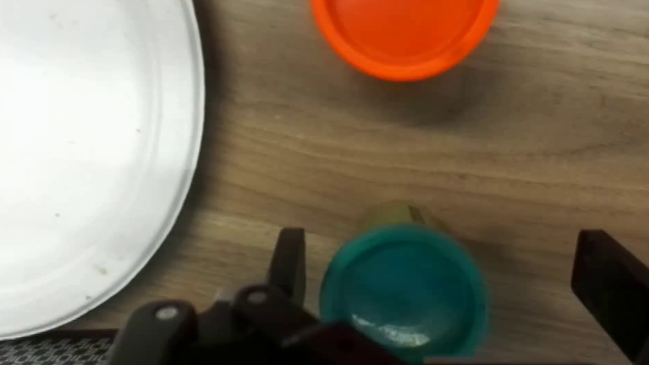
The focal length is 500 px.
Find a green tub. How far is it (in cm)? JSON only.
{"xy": [405, 292], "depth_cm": 15.6}
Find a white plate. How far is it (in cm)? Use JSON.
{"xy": [42, 153], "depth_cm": 20.9}
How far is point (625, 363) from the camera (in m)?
0.21
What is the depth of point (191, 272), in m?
0.22
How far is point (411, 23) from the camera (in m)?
0.14
